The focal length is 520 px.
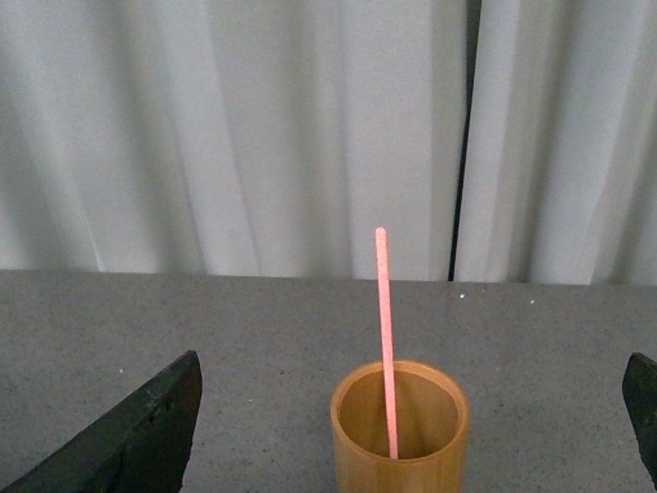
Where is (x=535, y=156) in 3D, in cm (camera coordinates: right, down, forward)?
(24.1, -10.5, 58.5)

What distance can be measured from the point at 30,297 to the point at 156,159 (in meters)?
0.235

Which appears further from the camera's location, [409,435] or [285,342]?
[285,342]

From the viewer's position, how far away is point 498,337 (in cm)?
54.3

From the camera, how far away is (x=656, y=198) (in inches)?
23.43

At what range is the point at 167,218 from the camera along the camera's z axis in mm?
689

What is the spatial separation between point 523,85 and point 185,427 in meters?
0.514

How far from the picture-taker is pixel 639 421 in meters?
0.091

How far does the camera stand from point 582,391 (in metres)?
0.467

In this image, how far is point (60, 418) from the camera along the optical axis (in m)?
0.481

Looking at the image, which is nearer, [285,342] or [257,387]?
[257,387]

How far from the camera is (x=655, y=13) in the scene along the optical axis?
18.21 inches

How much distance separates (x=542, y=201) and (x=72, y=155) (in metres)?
0.561

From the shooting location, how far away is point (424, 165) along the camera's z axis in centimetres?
56.3

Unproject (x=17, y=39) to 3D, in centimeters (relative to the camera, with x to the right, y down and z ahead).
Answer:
(-34.0, -22.7, 58.3)

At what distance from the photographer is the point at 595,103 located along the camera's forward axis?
51.7cm

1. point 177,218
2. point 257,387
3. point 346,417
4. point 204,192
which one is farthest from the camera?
point 177,218

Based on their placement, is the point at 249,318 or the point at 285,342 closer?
the point at 285,342

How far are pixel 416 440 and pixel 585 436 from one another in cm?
17.8

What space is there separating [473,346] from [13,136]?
2.003 ft

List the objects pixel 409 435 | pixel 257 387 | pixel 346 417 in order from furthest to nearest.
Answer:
pixel 257 387
pixel 409 435
pixel 346 417

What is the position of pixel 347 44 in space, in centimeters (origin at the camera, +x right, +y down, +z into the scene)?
(2.0, -20.3, 51.7)

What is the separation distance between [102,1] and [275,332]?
15.29 inches
